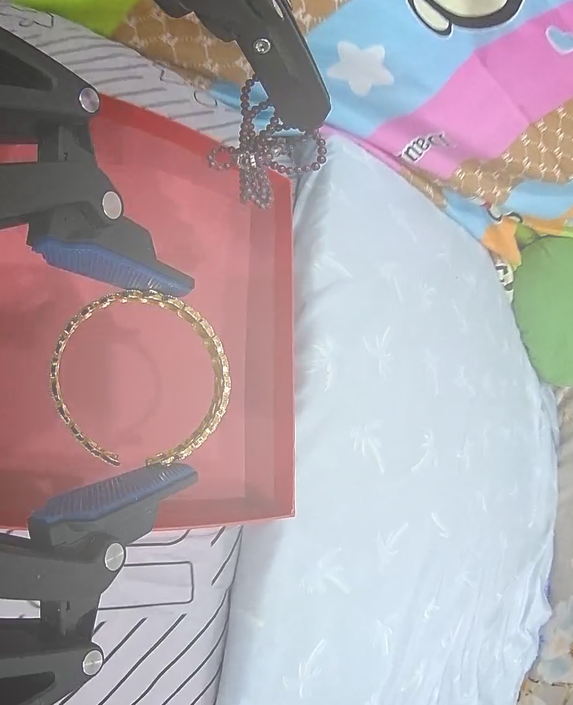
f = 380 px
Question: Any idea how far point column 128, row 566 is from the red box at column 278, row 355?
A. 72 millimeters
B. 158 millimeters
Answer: B

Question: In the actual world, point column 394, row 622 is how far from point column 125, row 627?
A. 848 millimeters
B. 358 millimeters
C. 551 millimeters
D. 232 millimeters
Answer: D

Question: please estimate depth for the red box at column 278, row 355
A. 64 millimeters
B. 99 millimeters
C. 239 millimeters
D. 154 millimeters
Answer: C

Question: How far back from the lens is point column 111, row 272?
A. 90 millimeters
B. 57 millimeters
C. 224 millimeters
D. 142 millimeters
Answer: A

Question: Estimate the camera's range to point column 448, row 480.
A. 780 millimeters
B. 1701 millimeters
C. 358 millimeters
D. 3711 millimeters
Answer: C

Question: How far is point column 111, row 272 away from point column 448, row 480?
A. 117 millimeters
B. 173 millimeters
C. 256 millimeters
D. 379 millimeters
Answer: D

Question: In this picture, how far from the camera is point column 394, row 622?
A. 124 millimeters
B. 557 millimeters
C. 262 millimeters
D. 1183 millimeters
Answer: C

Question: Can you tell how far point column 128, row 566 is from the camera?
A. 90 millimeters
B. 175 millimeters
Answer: B

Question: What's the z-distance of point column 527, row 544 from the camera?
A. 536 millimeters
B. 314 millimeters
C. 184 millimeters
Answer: A

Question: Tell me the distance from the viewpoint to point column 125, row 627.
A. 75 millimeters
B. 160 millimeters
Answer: B

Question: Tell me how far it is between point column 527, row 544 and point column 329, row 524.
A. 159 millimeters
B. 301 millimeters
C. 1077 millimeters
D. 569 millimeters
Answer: D

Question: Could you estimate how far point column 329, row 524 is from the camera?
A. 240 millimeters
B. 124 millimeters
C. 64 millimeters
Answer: A

